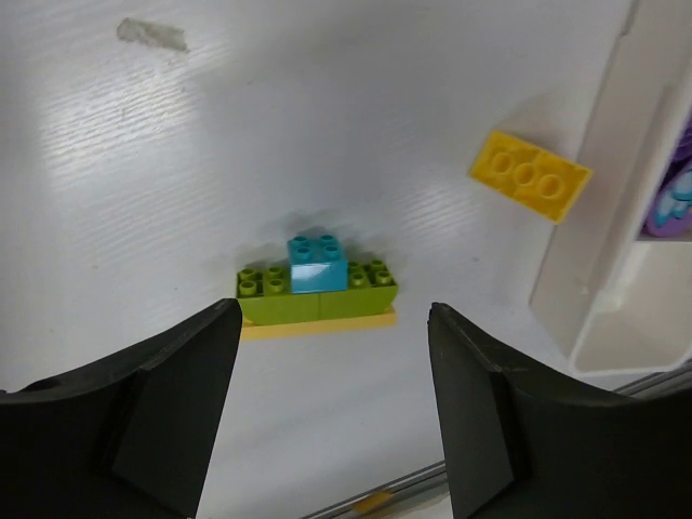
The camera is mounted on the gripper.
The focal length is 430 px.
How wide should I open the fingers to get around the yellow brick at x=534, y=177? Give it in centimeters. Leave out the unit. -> 3.0
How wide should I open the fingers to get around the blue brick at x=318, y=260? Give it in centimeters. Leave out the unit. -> 3.1
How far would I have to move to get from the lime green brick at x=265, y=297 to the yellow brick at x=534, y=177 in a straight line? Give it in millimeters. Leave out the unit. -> 164
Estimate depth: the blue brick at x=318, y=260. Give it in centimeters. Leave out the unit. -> 23.8
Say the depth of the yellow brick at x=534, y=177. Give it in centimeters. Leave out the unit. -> 23.4
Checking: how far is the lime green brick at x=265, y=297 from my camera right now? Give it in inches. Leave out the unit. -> 9.4
